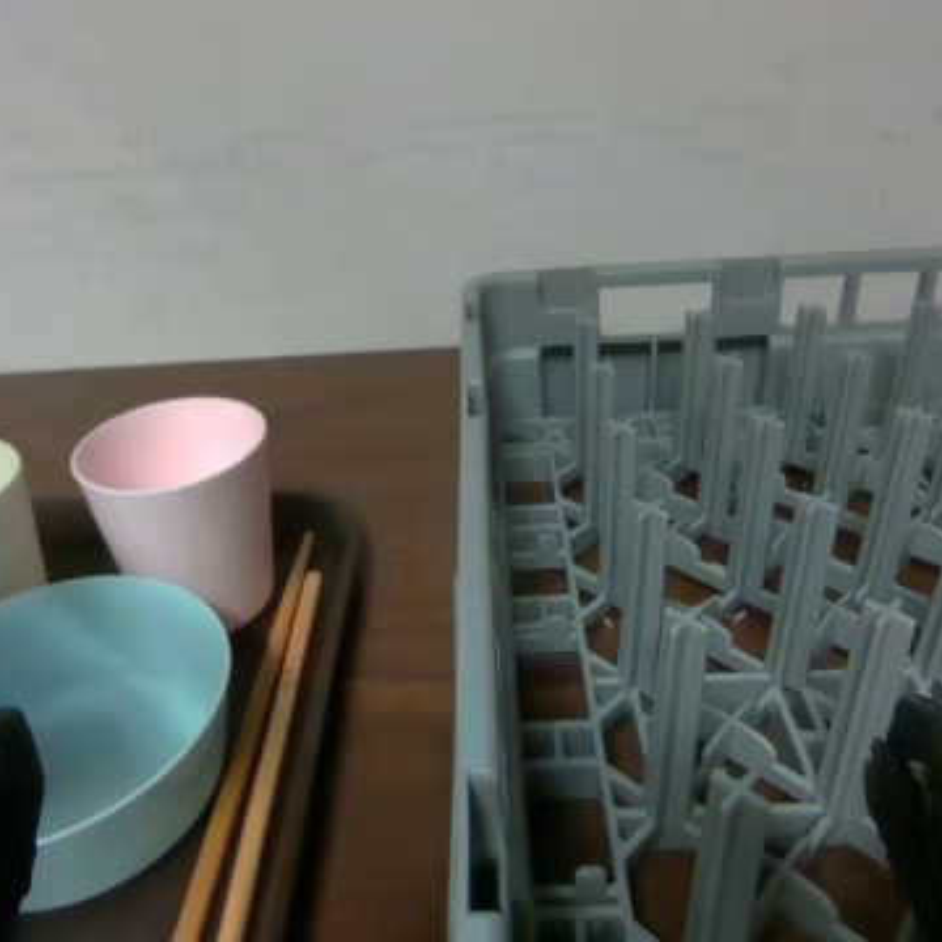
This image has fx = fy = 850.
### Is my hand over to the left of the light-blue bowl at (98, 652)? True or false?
False.

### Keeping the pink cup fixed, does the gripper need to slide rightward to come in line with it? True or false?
False.

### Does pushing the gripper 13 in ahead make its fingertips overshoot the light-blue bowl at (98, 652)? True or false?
True.

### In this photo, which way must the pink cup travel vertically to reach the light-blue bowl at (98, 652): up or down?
Down.

